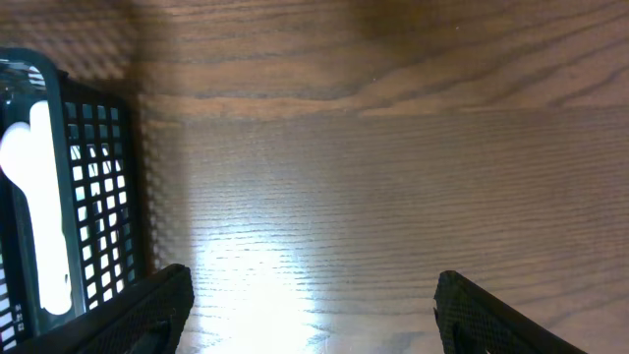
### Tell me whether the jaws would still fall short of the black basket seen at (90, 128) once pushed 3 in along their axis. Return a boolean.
true

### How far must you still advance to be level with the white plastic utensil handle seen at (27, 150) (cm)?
Looks like 15.6 cm.

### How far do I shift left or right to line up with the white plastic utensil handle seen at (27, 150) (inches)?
From here, 8.7 in left.

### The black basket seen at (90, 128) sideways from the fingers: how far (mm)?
138 mm left or so.

